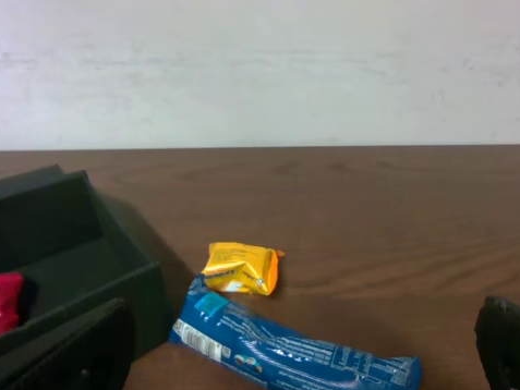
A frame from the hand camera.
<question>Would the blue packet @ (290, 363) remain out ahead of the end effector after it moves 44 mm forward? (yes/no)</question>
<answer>yes</answer>
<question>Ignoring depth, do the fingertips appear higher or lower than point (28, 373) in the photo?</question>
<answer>higher</answer>
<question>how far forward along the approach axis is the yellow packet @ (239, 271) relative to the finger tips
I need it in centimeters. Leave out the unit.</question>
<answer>18.0</answer>
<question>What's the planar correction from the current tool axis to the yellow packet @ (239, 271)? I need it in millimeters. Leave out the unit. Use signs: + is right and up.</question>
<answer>-57, -118</answer>
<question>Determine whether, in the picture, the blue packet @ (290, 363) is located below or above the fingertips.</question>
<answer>below</answer>
